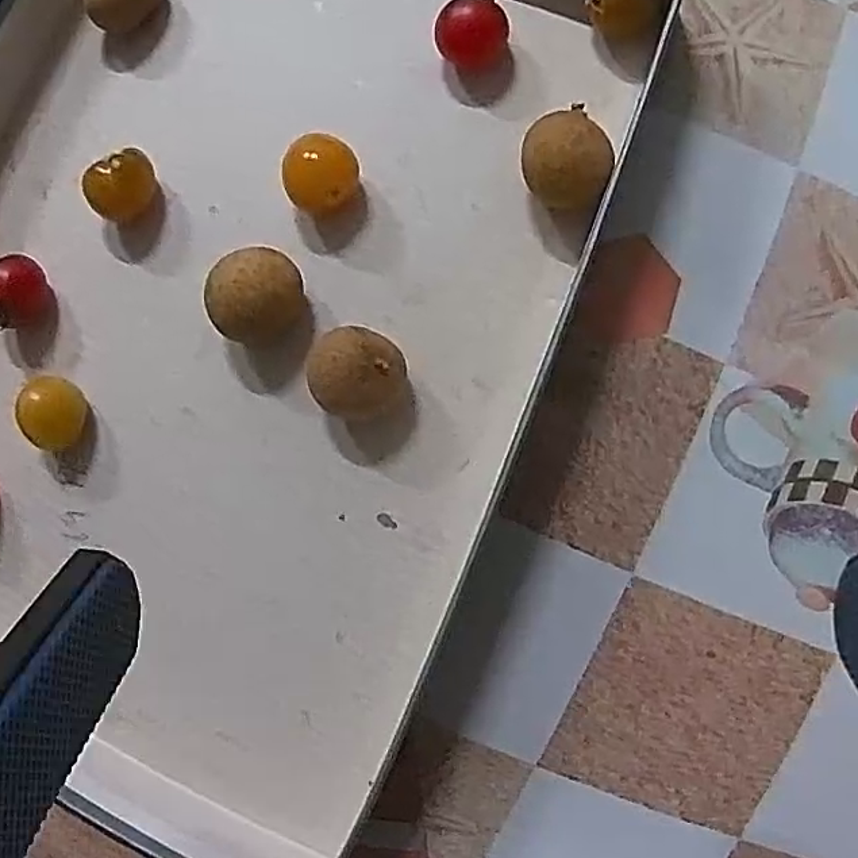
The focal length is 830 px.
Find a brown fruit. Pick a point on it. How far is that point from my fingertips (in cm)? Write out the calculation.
Where the fingertips would meet: at (490, 550), depth ≈ 12.9 cm
Brown fruit: at (568, 157), depth ≈ 21.2 cm
Ahead = object depth - fingertip depth = 21.2 - 12.9 = 8.3 cm
Right of the fingertips ≈ 2.1 cm
Down from the fingertips ≈ -7.9 cm
Distance = √(ahead² + right² + down²) = √(8.3² + 2.1² + (-7.9)²) = 11.6 cm
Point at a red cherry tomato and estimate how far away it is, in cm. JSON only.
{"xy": [470, 23], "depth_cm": 22.7}
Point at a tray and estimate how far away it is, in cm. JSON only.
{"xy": [297, 554], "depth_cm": 21.9}
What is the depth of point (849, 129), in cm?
23.4
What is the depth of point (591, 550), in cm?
21.9
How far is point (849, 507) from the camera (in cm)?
21.5
